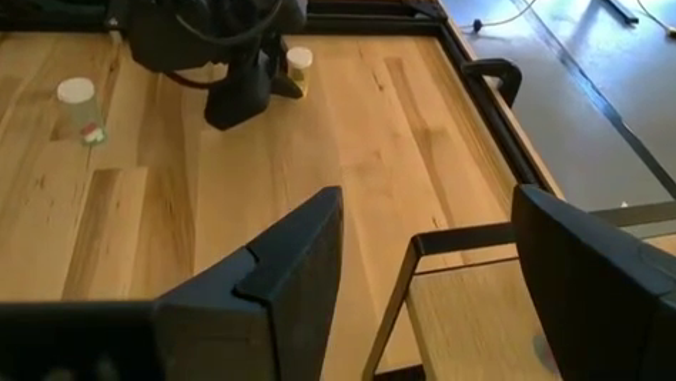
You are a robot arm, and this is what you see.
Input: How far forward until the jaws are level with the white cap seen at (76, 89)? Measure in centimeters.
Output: That'd be 28.5 cm.
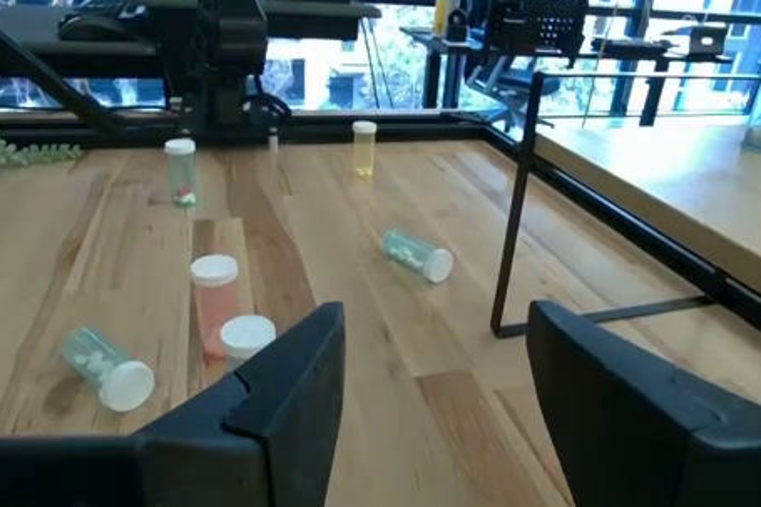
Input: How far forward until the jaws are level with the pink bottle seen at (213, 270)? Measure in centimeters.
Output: That'd be 18.7 cm.
